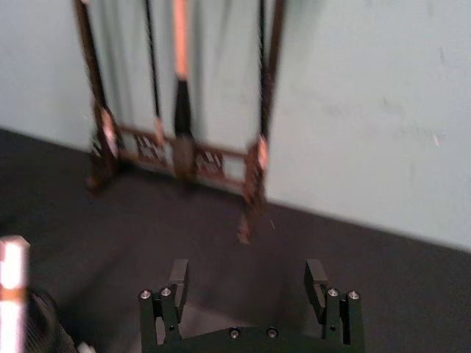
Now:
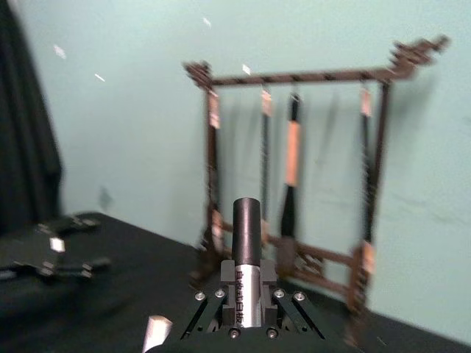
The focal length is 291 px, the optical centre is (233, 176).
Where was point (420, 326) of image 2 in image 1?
[305, 207]
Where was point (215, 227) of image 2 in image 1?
[107, 129]
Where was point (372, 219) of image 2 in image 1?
[266, 114]
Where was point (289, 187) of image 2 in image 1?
[180, 82]
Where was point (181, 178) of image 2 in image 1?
[59, 69]
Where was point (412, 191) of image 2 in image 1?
[308, 83]
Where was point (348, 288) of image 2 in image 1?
[245, 183]
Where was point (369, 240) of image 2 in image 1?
[265, 137]
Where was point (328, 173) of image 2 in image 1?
[227, 63]
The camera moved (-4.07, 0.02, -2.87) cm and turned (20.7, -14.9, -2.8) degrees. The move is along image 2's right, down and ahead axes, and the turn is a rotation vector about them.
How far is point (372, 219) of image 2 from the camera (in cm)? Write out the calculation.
Match in image 1: (266, 114)
Lens distortion: small
With the camera's turn undone = (266, 114) rotated by (-20.7, 14.9, 2.8) degrees = (347, 224)
Disparity in x = 347 - 372 = -25 px
Pixels from centre = 347 - 233 = 114 px
Depth = (focal length * move right - pixels from centre * move ahead) / disparity = (291 * (-4.07) - 114 * (-2.87)) / (-25) = (-1184.37 - (-327.18)) / (-25) = -857.19 / (-25) = 34.3 cm
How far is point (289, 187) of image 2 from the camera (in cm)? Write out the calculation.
Match in image 1: (180, 82)
Lens distortion: small
With the camera's turn undone = (180, 82) rotated by (-20.7, 14.9, 2.8) degrees = (260, 191)
Disparity in x = 260 - 289 = -29 px
Pixels from centre = 260 - 233 = 27 px
Depth = (focal length * move right - pixels from centre * move ahead) / disparity = (291 * (-4.07) - 27 * (-2.87)) / (-29) = (-1184.37 - (-77.49)) / (-29) = -1106.88 / (-29) = 38.2 cm
